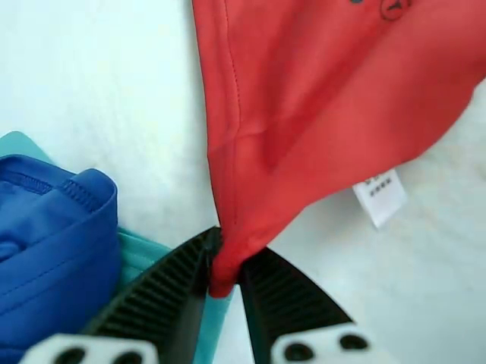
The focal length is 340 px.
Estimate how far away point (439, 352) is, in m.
0.150
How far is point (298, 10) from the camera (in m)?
0.155
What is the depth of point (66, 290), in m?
0.150
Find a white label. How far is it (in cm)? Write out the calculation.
Pixel: (380, 197)
Edge pixels: (363, 208), (403, 188)
Apparent span = sqrt((403 - 363)^2 + (208 - 188)^2) = 45 px
Actual span: about 2.1 cm
Depth = focal length * actual span / apparent span = 340 * 2.1 / 45 = 15.9 cm
